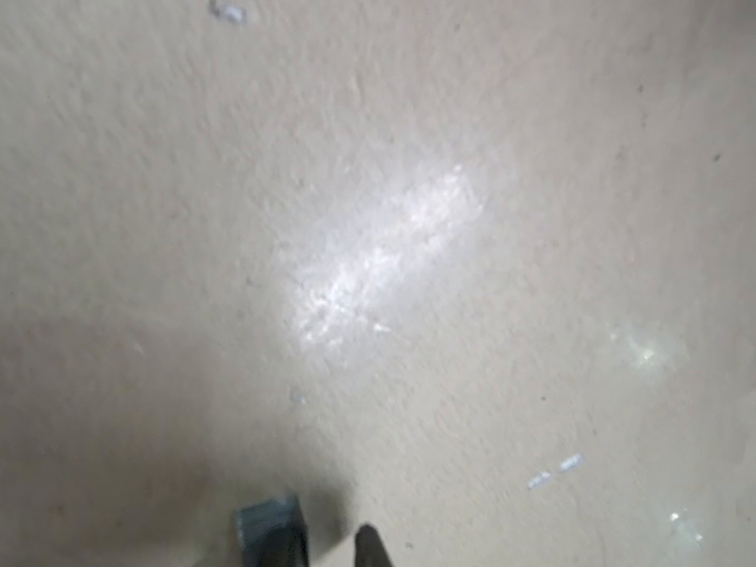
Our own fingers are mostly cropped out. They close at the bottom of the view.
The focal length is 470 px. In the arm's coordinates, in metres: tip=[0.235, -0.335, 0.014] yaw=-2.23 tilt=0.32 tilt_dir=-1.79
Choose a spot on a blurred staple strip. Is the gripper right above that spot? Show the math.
Blurred staple strip: pixel (266, 518)
Spot straight below the gripper: (312, 537)
Gap right in the picture ≈ -0.010 m
Gap up in the picture ≈ 0.008 m
Picture right, in the arm's axes = (cos(yaw), sin(yaw)) = (cos(-2.23), sin(-2.23)) = (-0.612, -0.790)
Picture up, in the arm's axes = (-sin(yaw), cos(yaw)) = (0.790, -0.612)
Move = gap right × picture right + gap up × picture up = -0.010 × (-0.612, -0.790) + 0.008 × (0.790, -0.612) = (0.012, 0.003) m
Target = tip + move = (0.235, -0.335) + (0.012, 0.003) = (0.247, -0.332) m
Distance to move = √(0.012² + 0.003²) = 0.012 m
Lined up (within 0.02 m)? 0.012 < 0.02, so yes
